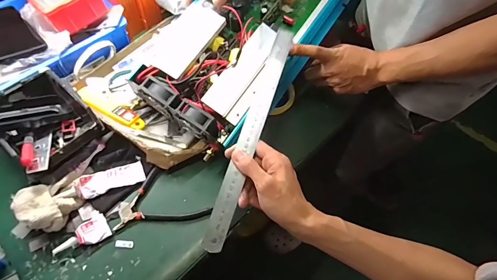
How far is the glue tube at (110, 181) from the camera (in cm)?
49.3
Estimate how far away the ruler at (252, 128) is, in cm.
43.2
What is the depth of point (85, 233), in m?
0.44
